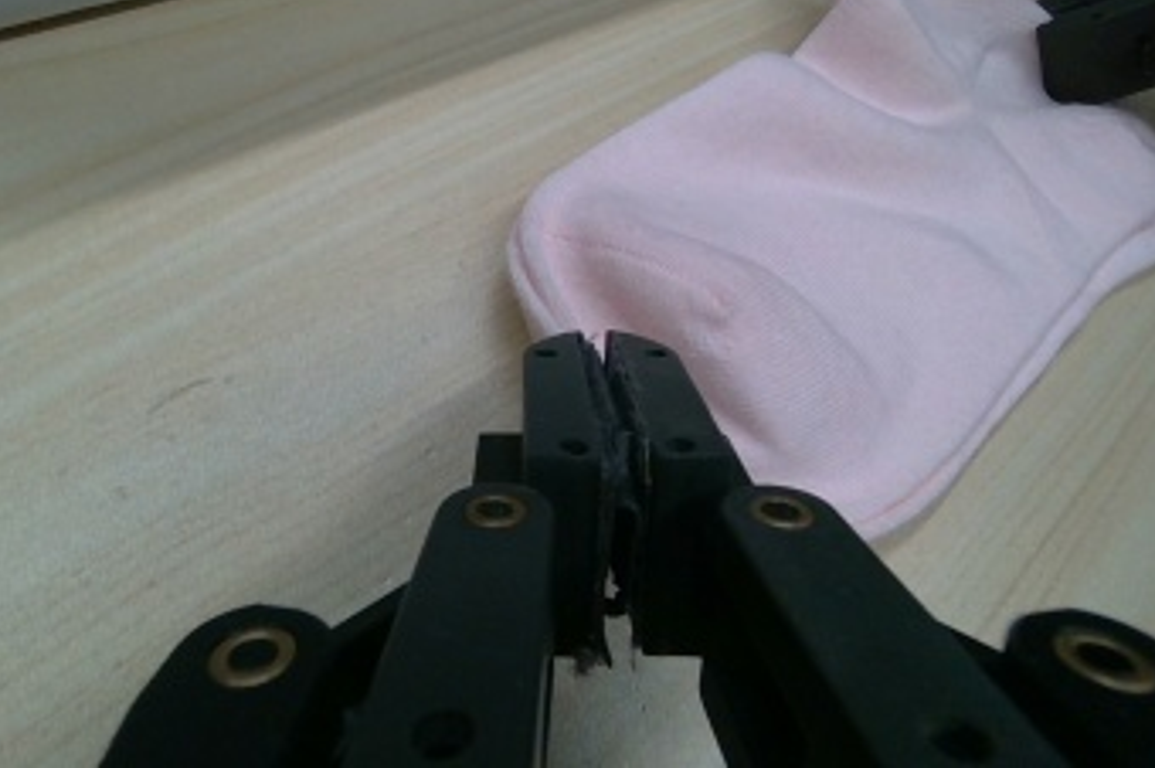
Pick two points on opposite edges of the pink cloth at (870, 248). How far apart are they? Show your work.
Physical size ≈ 8.7 cm
Edge pixels: (700, 85), (1022, 393)
Size in the image = sqrt((1022 - 700)^2 + (393 - 85)^2) = 446 px
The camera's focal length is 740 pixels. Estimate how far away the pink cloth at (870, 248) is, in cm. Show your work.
Depth = focal length * physical size / size in the image = 740 * 8.7 / 446 = 14.4 cm
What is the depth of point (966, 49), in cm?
18.5
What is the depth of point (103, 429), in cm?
10.1
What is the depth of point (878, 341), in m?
0.13
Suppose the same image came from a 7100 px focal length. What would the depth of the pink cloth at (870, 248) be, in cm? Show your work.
Depth = focal length * physical size / size in the image = 7100 * 8.7 / 446 = 138.5 cm
